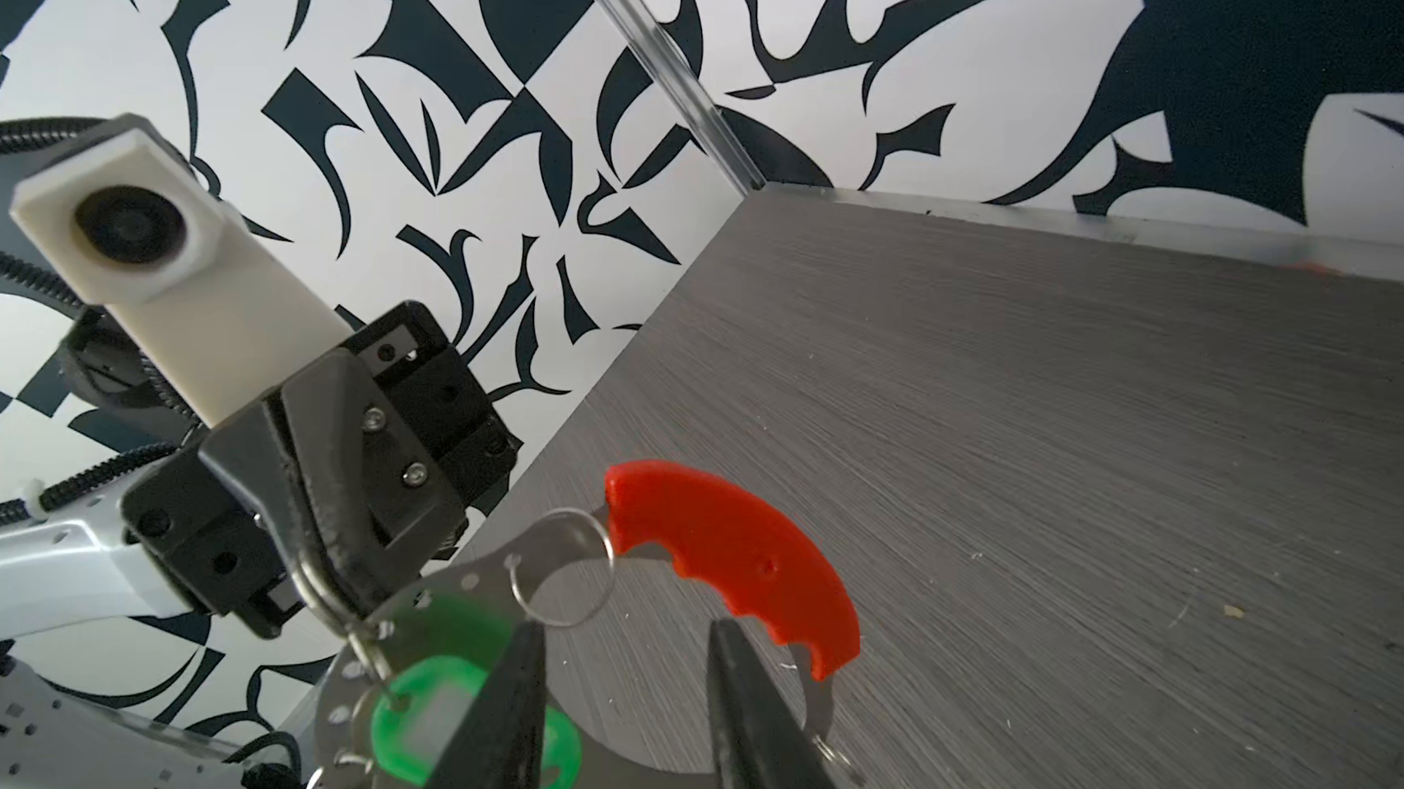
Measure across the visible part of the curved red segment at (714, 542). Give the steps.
True size ≈ 6.4 cm
Opposite edges: (606, 473), (859, 634)
Size in the image = √((859 - 606)² + (634 - 473)²) = 300 px
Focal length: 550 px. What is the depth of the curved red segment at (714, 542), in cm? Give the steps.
Depth = focal length × true size / size in the image = 550 × 6.4 / 300 = 11.7 cm
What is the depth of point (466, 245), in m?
0.670
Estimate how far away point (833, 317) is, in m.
0.495
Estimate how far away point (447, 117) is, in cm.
62.6
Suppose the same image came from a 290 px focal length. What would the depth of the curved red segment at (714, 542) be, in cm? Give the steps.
Depth = focal length × true size / size in the image = 290 × 6.4 / 300 = 6.2 cm
